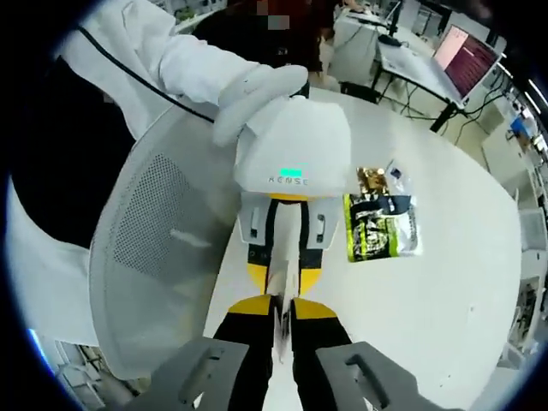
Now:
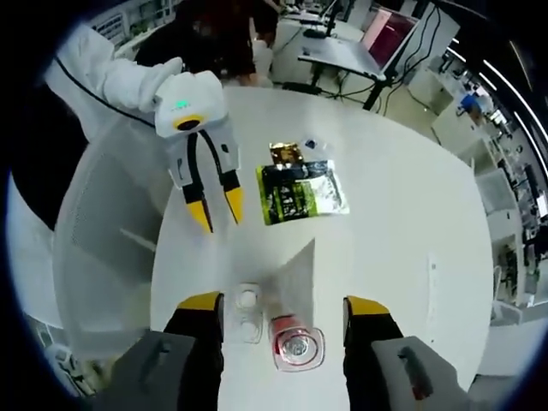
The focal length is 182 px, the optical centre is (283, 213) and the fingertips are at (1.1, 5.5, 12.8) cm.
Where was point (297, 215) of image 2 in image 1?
[378, 254]
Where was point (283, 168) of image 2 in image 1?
[371, 199]
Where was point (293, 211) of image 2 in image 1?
[375, 248]
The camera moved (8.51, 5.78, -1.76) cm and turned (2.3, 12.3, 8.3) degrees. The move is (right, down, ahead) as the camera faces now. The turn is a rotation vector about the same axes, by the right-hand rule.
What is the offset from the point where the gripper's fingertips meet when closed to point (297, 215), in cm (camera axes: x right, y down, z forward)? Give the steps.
Same point in image 1: (378, 254)
Lens distortion: too large to triangulate
Depth by eye ~ 31.4 cm
Right of the camera = (x - centre x) * depth / focal length = (297 - 283) * 31.4 / 182 = 2.4 cm
Down from the camera = (y - centre y) * depth / focal length = (215 - 213) * 31.4 / 182 = 0.3 cm
From the fingertips = (right, down, depth) - fingertips = (2.4, 0.3, 31.4) - (1.1, 5.5, 12.8) = (1.3, -5.2, 18.6) cm
Between the fingers? no
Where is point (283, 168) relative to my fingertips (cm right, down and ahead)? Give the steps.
Same point in image 1: (371, 199)
Lens distortion: too large to triangulate
Depth by eye ~ 34.5 cm
Right of the camera ~ 0.0 cm
Down from the camera ~ -8.9 cm
From the fingertips = (right, down, depth) - fingertips = (0.0, -8.9, 34.5) - (1.1, 5.5, 12.8) = (-1.1, -14.4, 21.7) cm
Between the fingers? no
